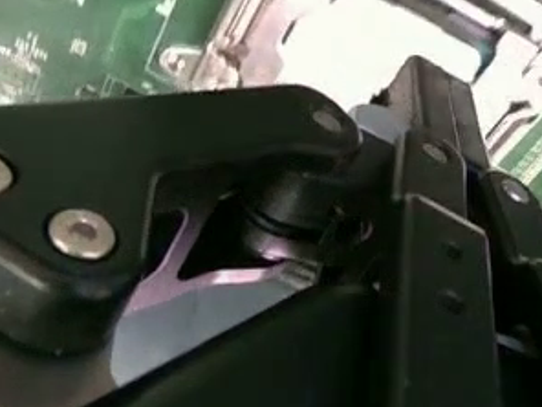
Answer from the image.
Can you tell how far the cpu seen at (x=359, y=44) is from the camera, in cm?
Roughly 17.7 centimetres.
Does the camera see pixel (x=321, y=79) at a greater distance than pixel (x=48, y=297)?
Yes.
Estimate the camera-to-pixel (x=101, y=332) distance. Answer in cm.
Roughly 8.0 centimetres.
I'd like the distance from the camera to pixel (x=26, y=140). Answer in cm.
Roughly 8.6 centimetres.
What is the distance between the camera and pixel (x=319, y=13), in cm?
Roughly 17.4 centimetres.
